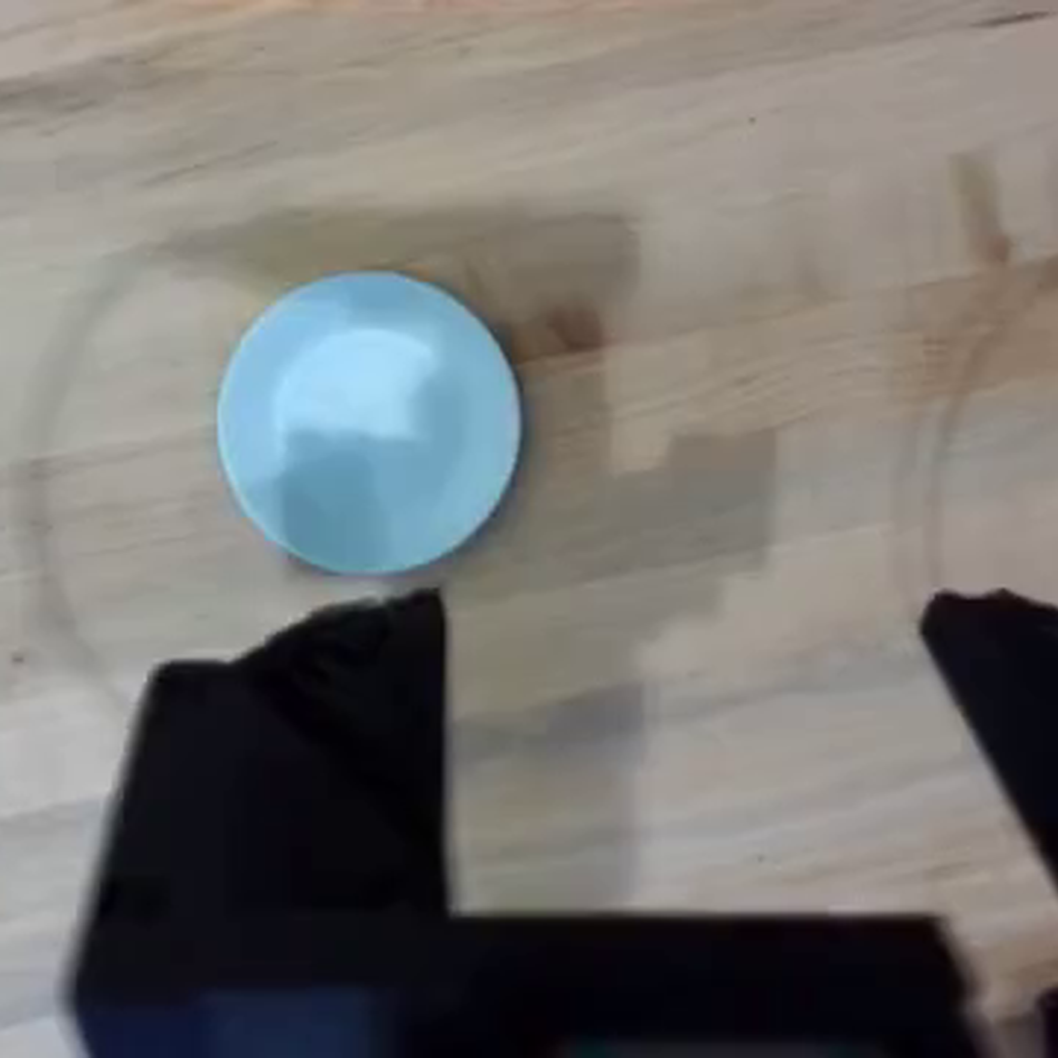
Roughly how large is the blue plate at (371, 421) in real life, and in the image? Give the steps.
True size ≈ 11.8 cm
Edge pixels: (216, 423), (524, 423)
Size in the image = 524 − 216 = 308 px
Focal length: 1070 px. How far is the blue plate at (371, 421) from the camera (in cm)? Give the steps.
Depth = focal length × true size / size in the image = 1070 × 11.8 / 308 = 41.0 cm
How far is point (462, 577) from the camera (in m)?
0.430
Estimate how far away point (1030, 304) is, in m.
0.424
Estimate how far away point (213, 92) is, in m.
0.393
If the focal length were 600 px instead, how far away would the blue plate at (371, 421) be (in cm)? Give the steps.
Depth = focal length × true size / size in the image = 600 × 11.8 / 308 = 23.0 cm
